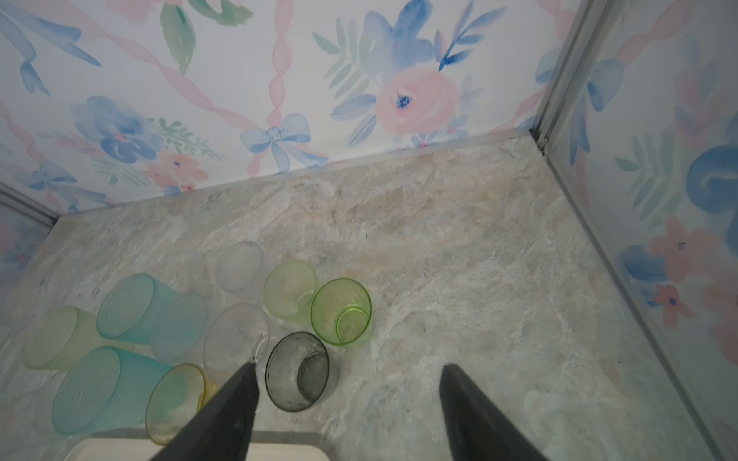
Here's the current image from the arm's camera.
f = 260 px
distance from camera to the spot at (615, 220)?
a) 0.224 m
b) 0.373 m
b) 0.373 m
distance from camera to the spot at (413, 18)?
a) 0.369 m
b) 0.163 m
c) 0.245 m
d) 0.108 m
a) 0.369 m
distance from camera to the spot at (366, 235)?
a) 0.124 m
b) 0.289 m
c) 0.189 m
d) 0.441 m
d) 0.441 m
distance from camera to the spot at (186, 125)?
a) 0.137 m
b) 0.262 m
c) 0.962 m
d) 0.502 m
d) 0.502 m
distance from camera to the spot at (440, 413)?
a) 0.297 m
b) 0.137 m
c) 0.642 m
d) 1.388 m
a) 0.297 m
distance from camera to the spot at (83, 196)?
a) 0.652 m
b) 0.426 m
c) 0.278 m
a) 0.652 m
